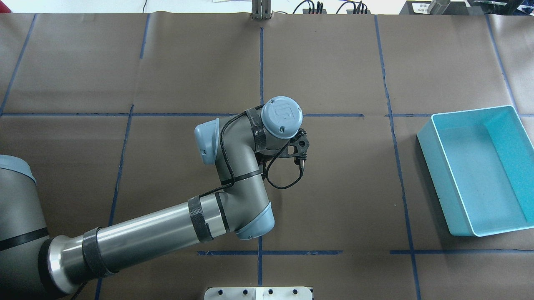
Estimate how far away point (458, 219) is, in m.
0.736
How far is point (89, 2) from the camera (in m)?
1.195
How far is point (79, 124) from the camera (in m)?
0.884
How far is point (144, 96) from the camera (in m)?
0.925
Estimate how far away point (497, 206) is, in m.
0.801
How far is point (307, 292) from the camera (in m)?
0.714
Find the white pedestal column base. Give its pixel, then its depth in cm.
(283, 293), 71.0 cm
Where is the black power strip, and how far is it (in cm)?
(361, 9), 112.8 cm
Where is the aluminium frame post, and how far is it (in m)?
(260, 9), 0.988 m
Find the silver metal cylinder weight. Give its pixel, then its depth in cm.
(437, 7), 107.8 cm
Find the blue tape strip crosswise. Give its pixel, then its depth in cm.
(1, 114), 89.0 cm
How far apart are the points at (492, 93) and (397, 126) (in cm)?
34.5
